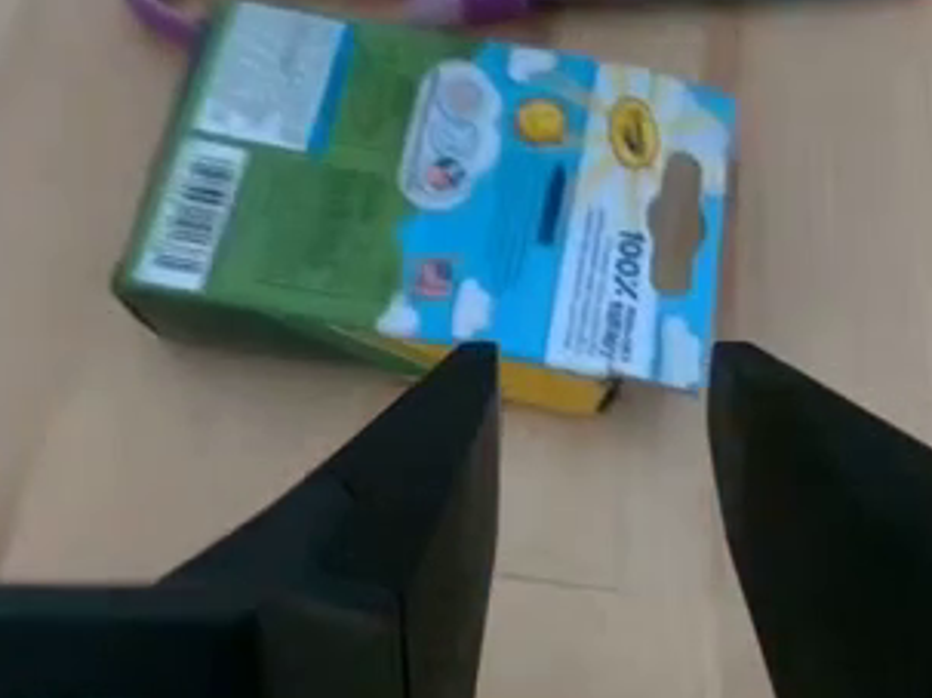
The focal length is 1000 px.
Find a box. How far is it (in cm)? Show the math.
Position in the image: (429, 189)
Endpoints: (161, 153), (717, 261)
Apparent size = √((717 - 161)² + (261 - 153)²) = 566 px
Physical size ≈ 11.5 cm
Distance from the camera = focal length × physical size / apparent size = 1000 × 11.5 / 566 = 20.3 cm
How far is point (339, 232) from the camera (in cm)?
19.7
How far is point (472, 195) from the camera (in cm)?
20.2
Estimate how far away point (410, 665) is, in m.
0.060
